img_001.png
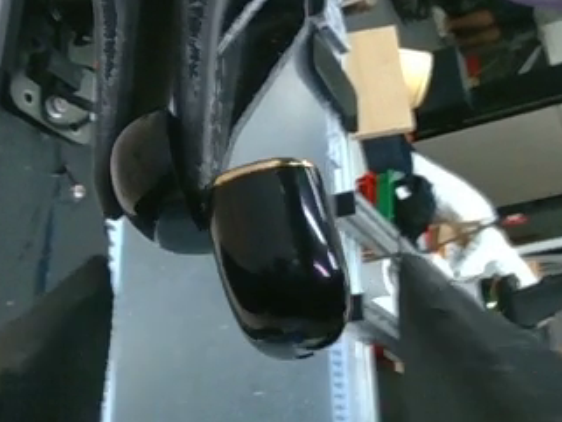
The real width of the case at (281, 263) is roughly 2.1 cm.
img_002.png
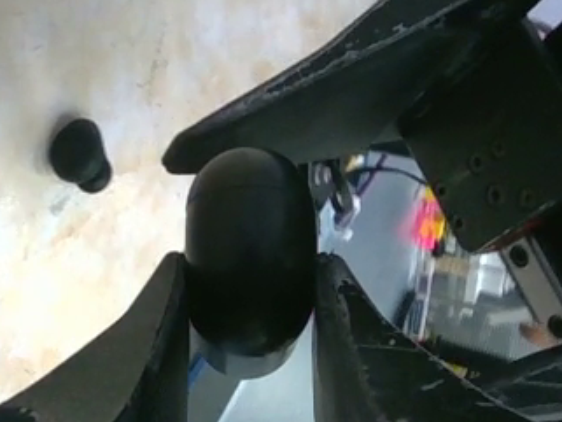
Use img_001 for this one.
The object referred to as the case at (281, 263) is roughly 3.5 cm long.
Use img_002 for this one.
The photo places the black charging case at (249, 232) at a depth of 12.7 cm.
